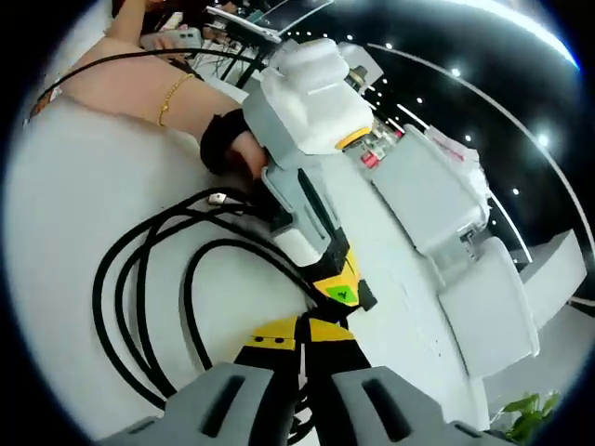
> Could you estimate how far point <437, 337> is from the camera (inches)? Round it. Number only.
11
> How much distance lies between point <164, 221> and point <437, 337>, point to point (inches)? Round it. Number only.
18
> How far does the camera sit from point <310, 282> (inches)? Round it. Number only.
6
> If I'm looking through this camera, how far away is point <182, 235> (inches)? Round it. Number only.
4
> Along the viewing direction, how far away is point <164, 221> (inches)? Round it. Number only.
4
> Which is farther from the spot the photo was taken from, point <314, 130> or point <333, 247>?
point <333, 247>
